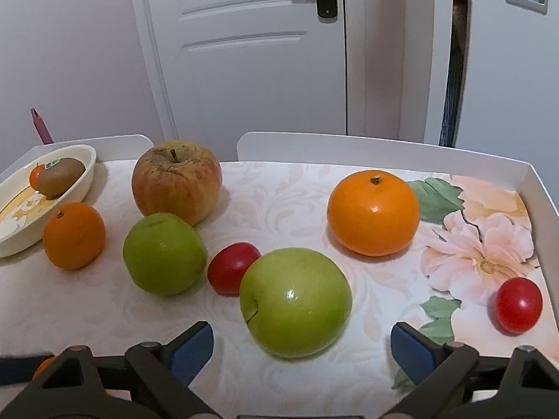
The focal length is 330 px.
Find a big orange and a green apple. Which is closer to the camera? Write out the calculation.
Big orange: pixel (372, 209), depth ≈ 19.3 cm
Green apple: pixel (294, 294), depth ≈ 14.4 cm
Depths: 14.4 < 19.3
Answer: green apple
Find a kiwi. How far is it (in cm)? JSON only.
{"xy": [56, 179], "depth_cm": 29.1}
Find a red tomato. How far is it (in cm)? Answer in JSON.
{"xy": [519, 298], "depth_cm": 15.4}
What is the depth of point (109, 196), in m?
0.304
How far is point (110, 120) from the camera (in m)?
1.035
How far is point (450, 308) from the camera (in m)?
0.182
